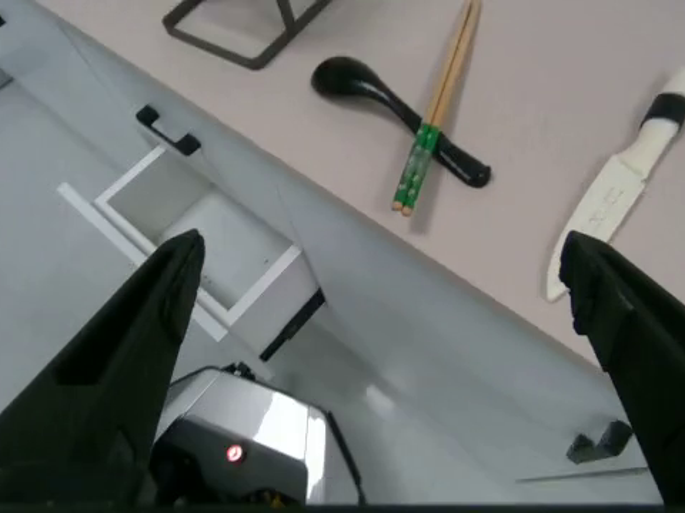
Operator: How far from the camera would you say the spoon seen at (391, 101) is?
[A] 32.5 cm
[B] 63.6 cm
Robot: [A]
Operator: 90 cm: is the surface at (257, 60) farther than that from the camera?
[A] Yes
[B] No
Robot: [B]
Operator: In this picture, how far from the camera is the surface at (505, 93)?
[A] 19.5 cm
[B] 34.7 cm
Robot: [B]
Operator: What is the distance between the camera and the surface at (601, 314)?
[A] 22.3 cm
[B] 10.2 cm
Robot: [B]
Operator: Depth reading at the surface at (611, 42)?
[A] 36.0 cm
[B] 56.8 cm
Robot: [A]
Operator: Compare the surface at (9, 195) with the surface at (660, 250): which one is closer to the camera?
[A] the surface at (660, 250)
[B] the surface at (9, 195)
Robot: [A]
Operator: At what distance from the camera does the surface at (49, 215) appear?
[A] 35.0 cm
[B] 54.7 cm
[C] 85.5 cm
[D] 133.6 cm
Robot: [D]
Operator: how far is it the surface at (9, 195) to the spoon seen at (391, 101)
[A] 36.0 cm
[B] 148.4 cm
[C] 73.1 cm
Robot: [B]
